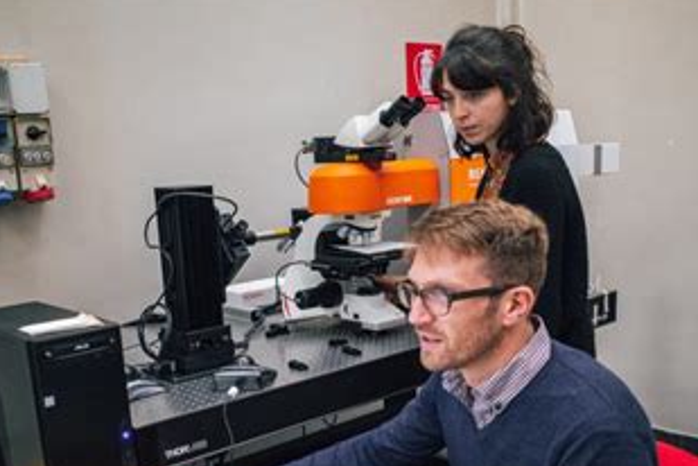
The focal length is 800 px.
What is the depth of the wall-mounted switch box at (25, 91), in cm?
228.9
